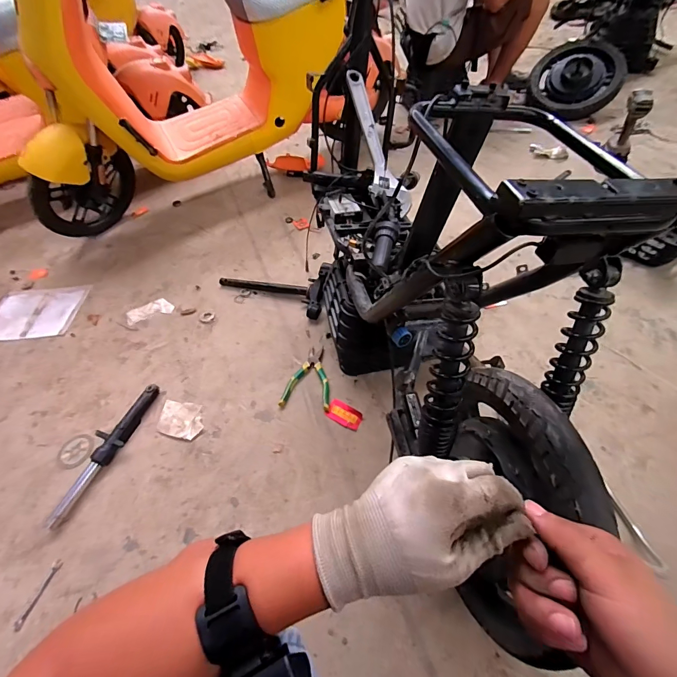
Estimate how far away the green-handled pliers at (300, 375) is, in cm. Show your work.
Edge pixels: (323, 348), (324, 411)
Physical size parallel to the image plane ≈ 16.6 cm
Size in pixels = sqrt((324 - 323)^2 + (411 - 348)^2) = 63 px
Focal length ≈ 370 px
Distance = focal length * physical size / size in pixels = 370 * 16.6 / 63 = 97.5 cm
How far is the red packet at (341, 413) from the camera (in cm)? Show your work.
Edge pixels: (328, 406), (360, 424)
Physical size parallel to the image plane ≈ 8.9 cm
Size in pixels = sqrt((360 - 328)^2 + (424 - 406)^2) = 37 px
Distance = focal length * physical size / size in pixels = 370 * 8.9 / 37 = 89.0 cm
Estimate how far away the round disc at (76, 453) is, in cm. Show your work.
Edge pixels: (59, 465), (93, 436)
Physical size parallel to the image plane ≈ 11.2 cm
Size in pixels = sqrt((93 - 59)^2 + (465 - 436)^2) = 45 px
Distance = focal length * physical size / size in pixels = 370 * 11.2 / 45 = 92.1 cm
